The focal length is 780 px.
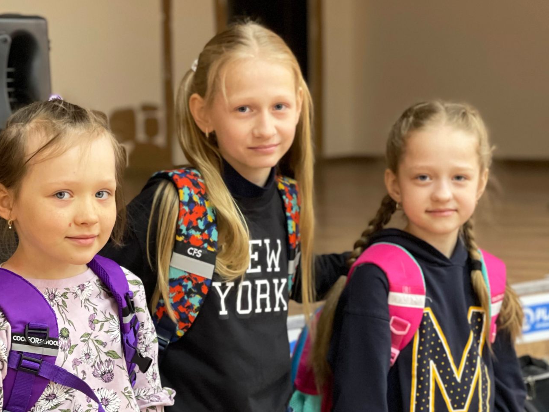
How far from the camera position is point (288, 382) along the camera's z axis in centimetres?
175

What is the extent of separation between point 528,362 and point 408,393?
0.89 meters

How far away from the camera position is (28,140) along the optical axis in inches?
49.8

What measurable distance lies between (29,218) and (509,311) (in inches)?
46.2

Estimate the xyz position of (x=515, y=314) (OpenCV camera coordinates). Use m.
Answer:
(0.58, 0.26, 1.90)

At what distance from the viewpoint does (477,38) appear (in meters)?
8.31

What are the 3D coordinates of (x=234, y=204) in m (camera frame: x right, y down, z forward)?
(-0.08, 0.00, 1.65)

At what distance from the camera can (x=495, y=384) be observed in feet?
6.21

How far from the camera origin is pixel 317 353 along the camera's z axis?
5.98ft

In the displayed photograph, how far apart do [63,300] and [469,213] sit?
3.12 ft

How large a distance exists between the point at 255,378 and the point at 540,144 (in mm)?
7180

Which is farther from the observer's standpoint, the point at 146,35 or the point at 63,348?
the point at 146,35

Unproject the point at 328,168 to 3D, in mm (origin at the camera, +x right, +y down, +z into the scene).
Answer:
(617, -429, 8827)

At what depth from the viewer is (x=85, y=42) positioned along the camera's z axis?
577cm

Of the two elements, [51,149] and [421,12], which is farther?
[421,12]

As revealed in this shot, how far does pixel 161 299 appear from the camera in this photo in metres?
1.58

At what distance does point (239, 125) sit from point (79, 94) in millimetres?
4453

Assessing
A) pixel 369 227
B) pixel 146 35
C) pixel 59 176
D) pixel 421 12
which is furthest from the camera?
pixel 421 12

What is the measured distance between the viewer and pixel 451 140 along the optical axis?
5.79ft

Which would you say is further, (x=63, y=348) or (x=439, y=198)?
(x=439, y=198)

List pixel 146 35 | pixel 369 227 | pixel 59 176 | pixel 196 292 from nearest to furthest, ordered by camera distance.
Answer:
pixel 59 176, pixel 196 292, pixel 369 227, pixel 146 35

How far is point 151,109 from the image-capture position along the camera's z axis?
667 cm

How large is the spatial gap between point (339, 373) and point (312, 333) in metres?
0.23
